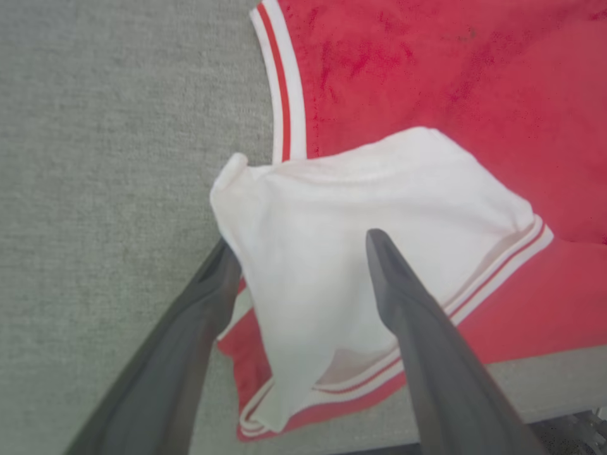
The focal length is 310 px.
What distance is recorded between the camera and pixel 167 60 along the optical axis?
0.138 metres

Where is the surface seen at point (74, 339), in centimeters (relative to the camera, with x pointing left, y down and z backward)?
(9.0, 4.4, -12.3)

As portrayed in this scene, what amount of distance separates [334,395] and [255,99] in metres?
0.138

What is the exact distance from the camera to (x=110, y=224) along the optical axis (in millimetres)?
128

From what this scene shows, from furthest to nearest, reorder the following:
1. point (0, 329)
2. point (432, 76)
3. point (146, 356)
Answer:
point (432, 76), point (0, 329), point (146, 356)

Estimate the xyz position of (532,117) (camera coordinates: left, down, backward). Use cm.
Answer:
(-13.6, -6.6, -17.4)

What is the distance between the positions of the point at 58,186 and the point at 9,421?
93mm

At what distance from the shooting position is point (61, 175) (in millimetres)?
126

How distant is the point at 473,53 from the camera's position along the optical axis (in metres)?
0.169

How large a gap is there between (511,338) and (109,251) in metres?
0.194

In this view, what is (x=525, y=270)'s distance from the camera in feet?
0.503

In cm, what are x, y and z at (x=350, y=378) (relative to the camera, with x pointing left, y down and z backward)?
(-2.0, 6.6, -13.6)

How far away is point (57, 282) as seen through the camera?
0.404 feet

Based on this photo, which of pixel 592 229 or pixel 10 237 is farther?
pixel 592 229

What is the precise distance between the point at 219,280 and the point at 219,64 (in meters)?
0.109

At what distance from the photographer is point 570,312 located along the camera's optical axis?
16.1cm

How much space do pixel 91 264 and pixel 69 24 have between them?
0.351 feet

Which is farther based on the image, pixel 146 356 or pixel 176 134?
pixel 176 134

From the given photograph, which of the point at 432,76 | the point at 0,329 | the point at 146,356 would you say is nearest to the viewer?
the point at 146,356

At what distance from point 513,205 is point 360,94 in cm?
9.2

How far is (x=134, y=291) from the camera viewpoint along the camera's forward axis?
12.8 cm

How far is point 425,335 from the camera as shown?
0.068m
